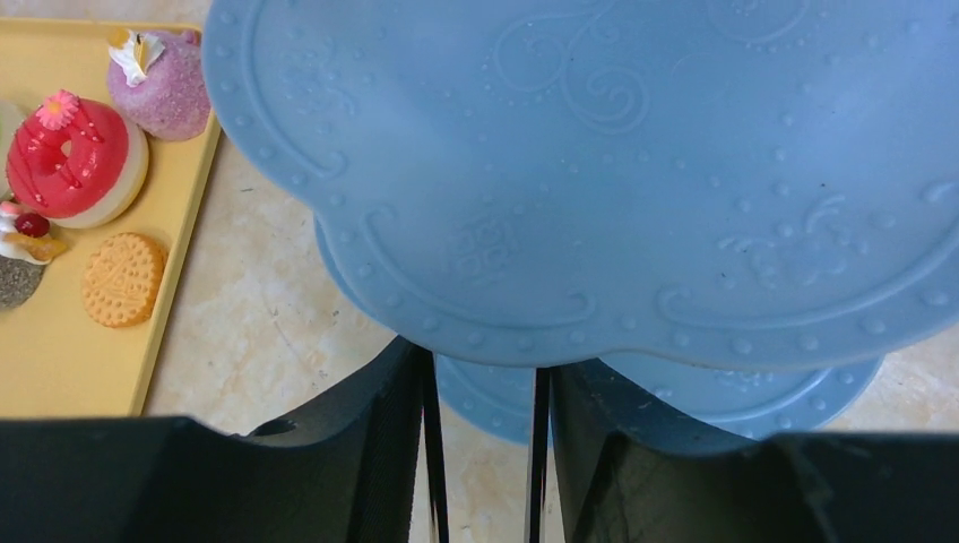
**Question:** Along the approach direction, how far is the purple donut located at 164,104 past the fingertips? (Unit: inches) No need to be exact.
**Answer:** Approx. 5 inches.

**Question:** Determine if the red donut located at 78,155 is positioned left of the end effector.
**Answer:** Yes.

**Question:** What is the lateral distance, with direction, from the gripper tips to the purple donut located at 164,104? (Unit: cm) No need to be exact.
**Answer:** Left: 16 centimetres.

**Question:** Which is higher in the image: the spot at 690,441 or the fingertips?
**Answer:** The fingertips.

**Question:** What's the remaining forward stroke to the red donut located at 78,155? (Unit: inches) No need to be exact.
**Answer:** Approx. 5 inches.

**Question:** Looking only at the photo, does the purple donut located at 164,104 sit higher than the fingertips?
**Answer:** Yes.

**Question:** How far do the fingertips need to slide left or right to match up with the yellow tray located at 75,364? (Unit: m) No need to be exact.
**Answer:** Left: 0.22 metres.

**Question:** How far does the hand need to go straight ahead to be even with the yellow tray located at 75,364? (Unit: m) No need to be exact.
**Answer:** Approx. 0.04 metres.

